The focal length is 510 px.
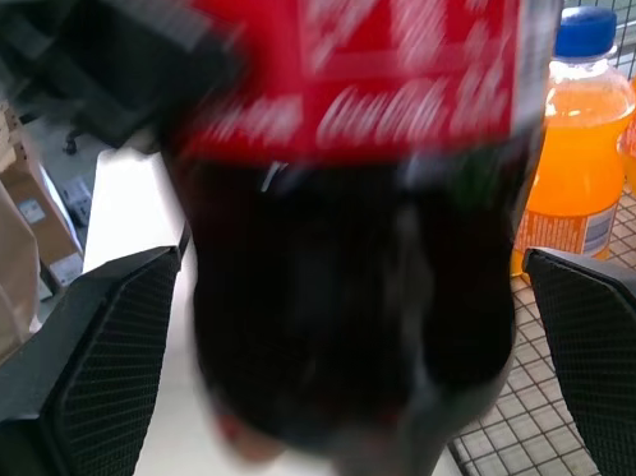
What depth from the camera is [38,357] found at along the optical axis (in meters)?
0.061

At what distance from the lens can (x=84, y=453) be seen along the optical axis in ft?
0.201

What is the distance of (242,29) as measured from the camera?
63 mm

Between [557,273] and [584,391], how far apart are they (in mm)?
20

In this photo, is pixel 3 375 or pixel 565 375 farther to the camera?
pixel 565 375

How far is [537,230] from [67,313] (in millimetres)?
264

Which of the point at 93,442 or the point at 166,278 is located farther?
the point at 166,278

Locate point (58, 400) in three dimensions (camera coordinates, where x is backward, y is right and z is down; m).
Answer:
(-0.057, -0.030, 0.019)

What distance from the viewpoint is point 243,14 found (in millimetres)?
62

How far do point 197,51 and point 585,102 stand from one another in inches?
9.43

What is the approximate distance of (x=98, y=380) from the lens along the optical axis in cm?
6.5

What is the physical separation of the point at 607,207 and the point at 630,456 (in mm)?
237

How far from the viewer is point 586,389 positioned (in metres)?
0.080

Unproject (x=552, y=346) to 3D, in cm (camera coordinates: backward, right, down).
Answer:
(-9.2, 4.3, 2.0)

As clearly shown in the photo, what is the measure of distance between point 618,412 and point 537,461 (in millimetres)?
197

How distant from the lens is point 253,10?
0.062 metres

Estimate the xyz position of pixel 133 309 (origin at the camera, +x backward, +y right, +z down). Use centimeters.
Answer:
(-7.6, -2.8, 1.1)

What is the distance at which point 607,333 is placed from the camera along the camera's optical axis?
0.245 feet

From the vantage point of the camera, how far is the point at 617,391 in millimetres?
73
